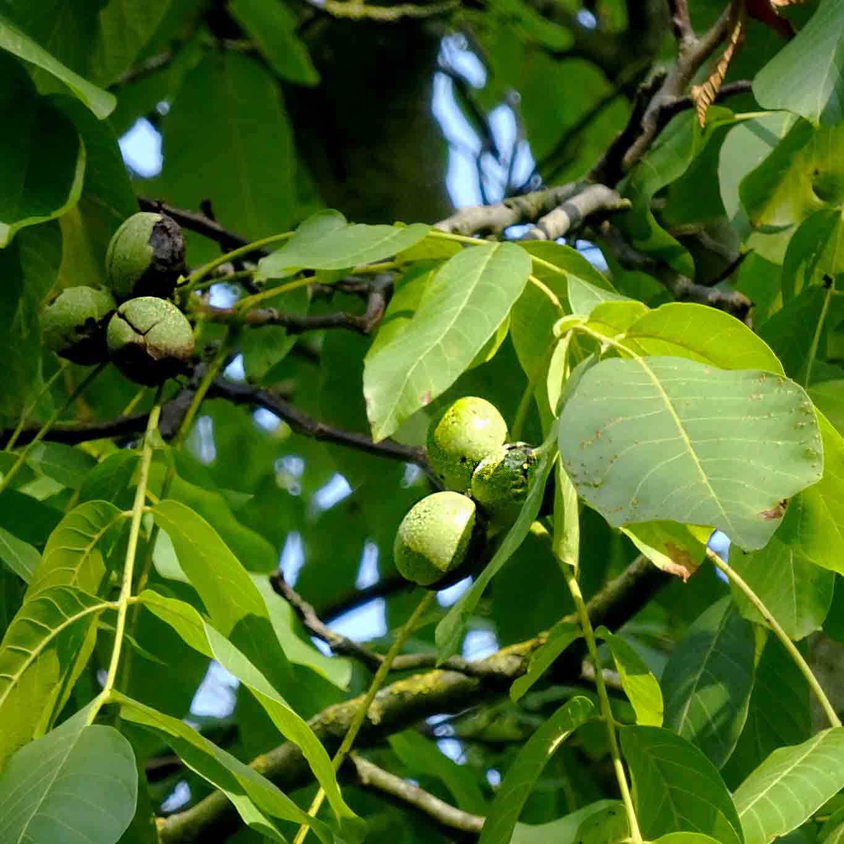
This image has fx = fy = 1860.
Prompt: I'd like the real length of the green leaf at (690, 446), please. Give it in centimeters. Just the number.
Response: 11.0

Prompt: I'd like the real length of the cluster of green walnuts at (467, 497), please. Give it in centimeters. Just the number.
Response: 9.1

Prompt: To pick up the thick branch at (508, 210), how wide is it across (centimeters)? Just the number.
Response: 1.7

